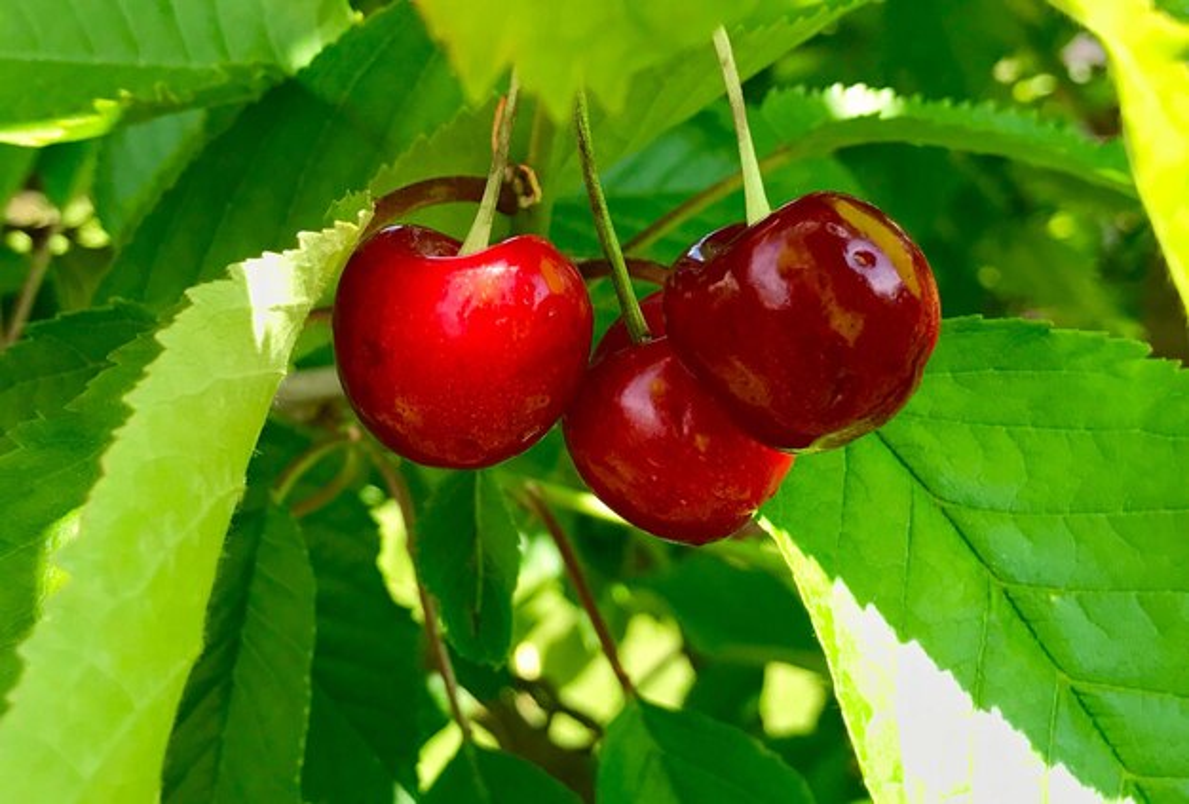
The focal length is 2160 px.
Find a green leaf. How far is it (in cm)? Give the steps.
Pixel: (929, 126)
Opposite edges: (758, 114), (1123, 153)
Size in pixels = sqrt((1123 - 758)^2 + (153 - 114)^2) = 367 px
Real size: about 4.4 cm
Depth = focal length * real size / size in pixels = 2160 * 4.4 / 367 = 25.9 cm
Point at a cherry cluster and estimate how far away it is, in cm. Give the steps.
Pixel: (665, 392)
Opposite edges: (340, 369), (933, 346)
Size in pixels = sqrt((933 - 340)^2 + (369 - 346)^2) = 593 px
Real size: about 5.4 cm
Depth = focal length * real size / size in pixels = 2160 * 5.4 / 593 = 19.7 cm
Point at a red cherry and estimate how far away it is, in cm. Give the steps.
Pixel: (808, 322)
Opposite edges: (675, 348), (937, 297)
Size in pixels = sqrt((937 - 675)^2 + (348 - 297)^2) = 267 px
Real size: about 2.4 cm
Depth = focal length * real size / size in pixels = 2160 * 2.4 / 267 = 19.4 cm
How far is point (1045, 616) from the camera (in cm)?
22.5
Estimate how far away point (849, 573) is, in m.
0.222
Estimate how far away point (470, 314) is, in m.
0.193
